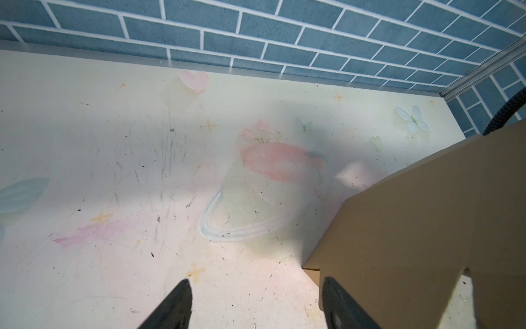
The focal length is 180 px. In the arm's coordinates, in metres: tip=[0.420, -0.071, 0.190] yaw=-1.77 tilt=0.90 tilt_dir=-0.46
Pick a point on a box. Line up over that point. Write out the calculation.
Box: at (439, 221)
Where the gripper would land: (213, 271)
Gap right in the image: about 0.157 m
Gap up in the image: about 0.038 m
Image right, in the arm's axes = (cos(yaw), sin(yaw)) = (cos(-1.77), sin(-1.77)) = (-0.198, -0.980)
Image up, in the arm's axes = (-sin(yaw), cos(yaw)) = (0.980, -0.198)
Move = gap right * image right + gap up * image up = 0.157 * (-0.198, -0.980) + 0.038 * (0.980, -0.198) = (0.006, -0.161) m
Target = tip + move = (0.420, -0.071) + (0.006, -0.161) = (0.426, -0.232) m
Length of the move = sqrt(0.006^2 + (-0.161)^2) = 0.161 m
Lined up to begin with (within 0.02 m)? 0.161 >= 0.02, so no
